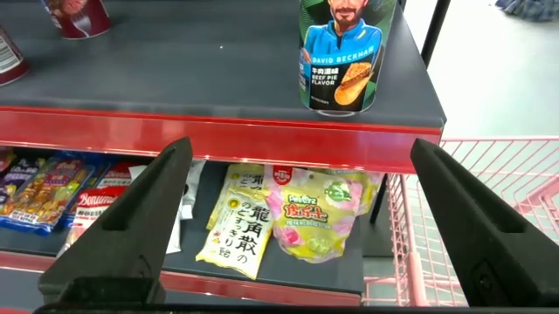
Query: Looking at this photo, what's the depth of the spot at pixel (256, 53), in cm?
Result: About 32 cm
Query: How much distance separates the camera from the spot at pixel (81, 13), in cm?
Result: About 36 cm
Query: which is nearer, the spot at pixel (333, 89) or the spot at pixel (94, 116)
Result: The spot at pixel (333, 89)
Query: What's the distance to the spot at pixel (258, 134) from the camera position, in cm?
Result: About 24 cm
